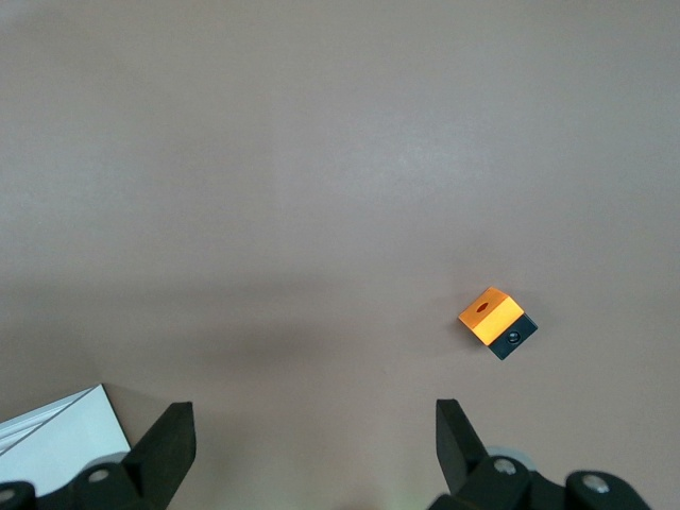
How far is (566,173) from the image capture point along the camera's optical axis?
622 mm

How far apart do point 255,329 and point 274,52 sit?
423 mm

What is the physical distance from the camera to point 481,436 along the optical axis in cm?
67.6

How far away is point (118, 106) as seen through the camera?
2.014ft

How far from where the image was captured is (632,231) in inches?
24.89

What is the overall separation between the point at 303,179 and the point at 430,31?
0.937ft

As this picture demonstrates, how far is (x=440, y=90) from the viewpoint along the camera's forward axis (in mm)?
609

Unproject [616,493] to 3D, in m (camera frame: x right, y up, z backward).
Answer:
(0.062, -0.053, -0.092)

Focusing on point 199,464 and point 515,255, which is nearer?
point 515,255

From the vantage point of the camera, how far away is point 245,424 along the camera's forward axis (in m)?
0.68

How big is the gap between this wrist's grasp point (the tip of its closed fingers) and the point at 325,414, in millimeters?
547

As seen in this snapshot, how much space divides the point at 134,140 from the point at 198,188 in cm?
11.9

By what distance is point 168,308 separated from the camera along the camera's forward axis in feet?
2.14

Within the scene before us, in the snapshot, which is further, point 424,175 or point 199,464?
point 199,464

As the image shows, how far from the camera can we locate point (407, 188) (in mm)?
626

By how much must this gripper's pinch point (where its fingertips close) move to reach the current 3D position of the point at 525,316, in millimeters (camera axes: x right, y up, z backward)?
(267, -23, -410)

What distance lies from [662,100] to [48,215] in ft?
3.12

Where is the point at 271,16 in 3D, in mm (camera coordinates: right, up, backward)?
(-104, 352, -597)

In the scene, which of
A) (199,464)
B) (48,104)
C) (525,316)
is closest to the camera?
(525,316)

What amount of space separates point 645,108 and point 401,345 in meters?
0.51

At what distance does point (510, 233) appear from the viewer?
0.63 meters

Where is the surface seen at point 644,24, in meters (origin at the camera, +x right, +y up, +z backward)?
(0.441, 0.339, -0.596)

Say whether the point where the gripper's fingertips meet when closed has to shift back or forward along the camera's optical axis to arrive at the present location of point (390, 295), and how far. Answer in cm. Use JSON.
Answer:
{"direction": "forward", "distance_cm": 48.3}

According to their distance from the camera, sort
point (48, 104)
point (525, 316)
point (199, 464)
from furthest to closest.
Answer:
point (199, 464)
point (48, 104)
point (525, 316)

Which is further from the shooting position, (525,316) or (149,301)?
(149,301)

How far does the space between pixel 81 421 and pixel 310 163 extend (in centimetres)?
51.0

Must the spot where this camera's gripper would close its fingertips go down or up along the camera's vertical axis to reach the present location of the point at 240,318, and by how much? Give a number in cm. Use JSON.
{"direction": "down", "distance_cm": 3.8}
